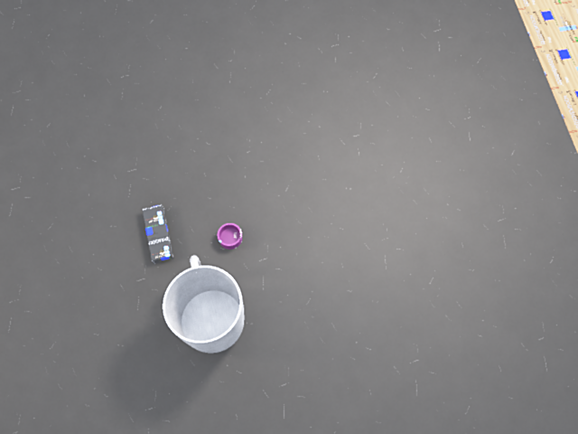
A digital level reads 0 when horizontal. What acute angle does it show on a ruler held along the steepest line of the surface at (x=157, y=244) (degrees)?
Around 0°.
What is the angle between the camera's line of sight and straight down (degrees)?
Around 23°.
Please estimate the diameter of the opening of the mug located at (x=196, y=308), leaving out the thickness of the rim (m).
Around 0.092 m.
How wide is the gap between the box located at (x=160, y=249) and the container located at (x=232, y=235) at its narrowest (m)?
Around 0.068 m.
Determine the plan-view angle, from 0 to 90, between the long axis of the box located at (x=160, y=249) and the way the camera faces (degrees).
Around 14°.
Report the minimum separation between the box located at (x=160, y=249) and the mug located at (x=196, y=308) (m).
Around 0.048 m.
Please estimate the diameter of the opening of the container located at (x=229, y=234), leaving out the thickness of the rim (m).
Around 0.030 m.
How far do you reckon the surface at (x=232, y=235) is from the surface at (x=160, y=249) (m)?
Around 0.104 m.
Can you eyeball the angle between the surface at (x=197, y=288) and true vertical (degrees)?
Around 4°.
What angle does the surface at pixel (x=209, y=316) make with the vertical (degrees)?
Around 90°.
